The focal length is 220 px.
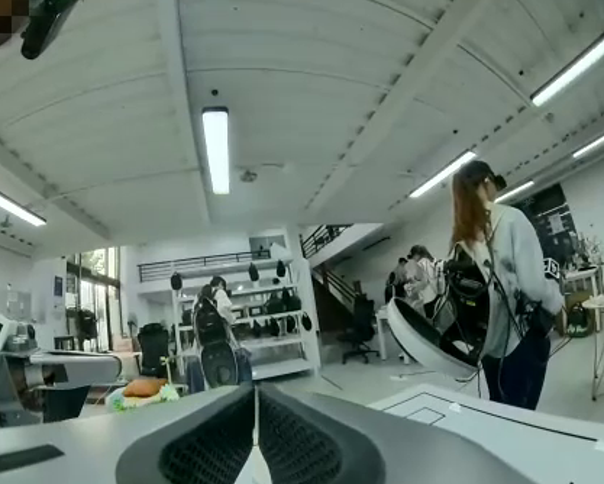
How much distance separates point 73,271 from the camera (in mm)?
3934

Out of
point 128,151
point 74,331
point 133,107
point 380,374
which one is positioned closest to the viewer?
point 133,107

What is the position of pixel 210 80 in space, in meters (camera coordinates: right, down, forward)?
(-0.683, -1.380, 1.547)

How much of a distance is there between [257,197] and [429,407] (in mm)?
3524

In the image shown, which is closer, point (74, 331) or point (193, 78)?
point (193, 78)

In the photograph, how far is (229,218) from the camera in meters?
3.894

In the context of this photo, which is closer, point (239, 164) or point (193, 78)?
point (193, 78)

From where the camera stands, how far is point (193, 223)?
12.105ft

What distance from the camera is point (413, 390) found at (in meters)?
0.526

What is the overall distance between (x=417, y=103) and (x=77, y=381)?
3.104m

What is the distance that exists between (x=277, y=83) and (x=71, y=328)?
20.435 ft

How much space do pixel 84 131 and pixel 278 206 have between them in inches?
123.05

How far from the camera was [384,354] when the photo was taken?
3.253 metres

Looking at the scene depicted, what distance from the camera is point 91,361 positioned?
129 millimetres

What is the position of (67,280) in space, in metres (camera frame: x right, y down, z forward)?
(-6.026, 0.762, 3.611)

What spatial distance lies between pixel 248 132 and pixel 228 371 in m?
2.430

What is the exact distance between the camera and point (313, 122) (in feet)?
7.609

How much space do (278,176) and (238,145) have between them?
2.862 feet

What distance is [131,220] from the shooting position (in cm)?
303.5

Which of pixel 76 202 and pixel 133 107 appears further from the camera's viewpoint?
pixel 76 202

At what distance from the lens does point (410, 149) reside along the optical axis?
119.93 inches

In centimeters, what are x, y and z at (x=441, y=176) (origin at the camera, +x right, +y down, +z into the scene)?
(199.7, -97.3, 298.5)

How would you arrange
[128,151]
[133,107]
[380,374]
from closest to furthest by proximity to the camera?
[133,107] → [128,151] → [380,374]
